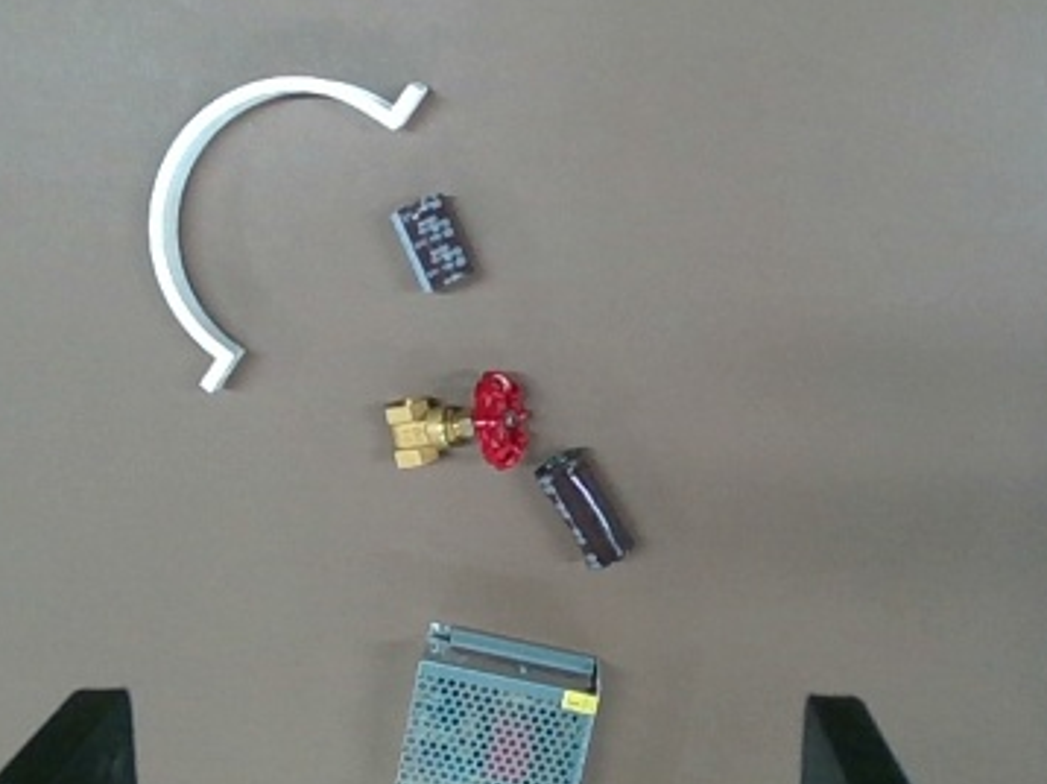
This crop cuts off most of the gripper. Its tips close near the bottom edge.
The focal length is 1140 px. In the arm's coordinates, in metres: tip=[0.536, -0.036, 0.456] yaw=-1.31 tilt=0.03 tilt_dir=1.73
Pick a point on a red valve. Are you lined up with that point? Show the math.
Red valve: pixel (501, 416)
Where the gripper would land: (544, 369)
Error right in the image: about -0.022 m
Error up in the image: about -0.019 m
Image right, in the arm's axes = (cos(yaw), sin(yaw)) = (cos(-1.31), sin(-1.31)) = (0.258, -0.966)
Image up, in the arm's axes = (-sin(yaw), cos(yaw)) = (0.966, 0.258)
Move = error right * image right + error up * image up = -0.022 * (0.258, -0.966) + (-0.019) * (0.966, 0.258) = (-0.024, 0.016) m
Target = tip + move = (0.536, -0.036) + (-0.024, 0.016) = (0.512, -0.020) m
Distance to move = sqrt((-0.024)^2 + 0.016^2) = 0.029 m
Lined up (within 0.02 m)? 0.029 >= 0.02, so no
